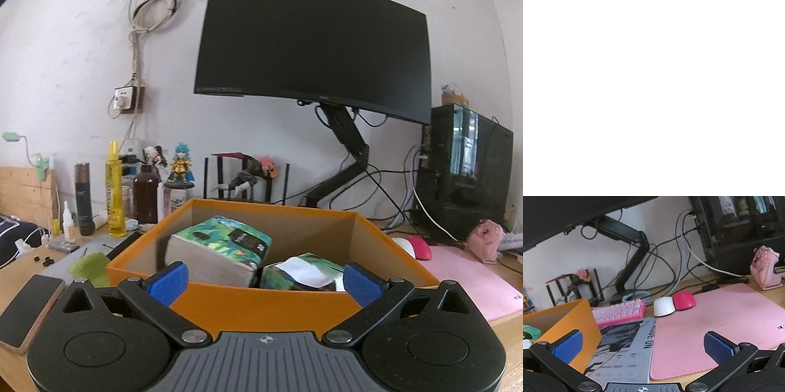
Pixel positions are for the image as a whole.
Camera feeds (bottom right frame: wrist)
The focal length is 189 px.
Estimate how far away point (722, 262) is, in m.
0.59
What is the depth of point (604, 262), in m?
0.82
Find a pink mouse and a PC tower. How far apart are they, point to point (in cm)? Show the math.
Pink mouse: at (684, 300), depth: about 49.4 cm
PC tower: at (738, 214), depth: about 55.7 cm
Offset across the image: about 36.2 cm
Depth offset = 55.7 - 49.4 = 6.3 cm
Distance = sqrt(offset across the image^2 + depth offset^2) = sqrt(36.2^2 + 6.3^2) = 36.7 cm
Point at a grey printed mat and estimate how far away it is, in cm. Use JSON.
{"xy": [626, 344], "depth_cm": 40.1}
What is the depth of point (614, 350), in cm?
38.6
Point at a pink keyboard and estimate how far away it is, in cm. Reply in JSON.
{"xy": [618, 312], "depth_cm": 56.1}
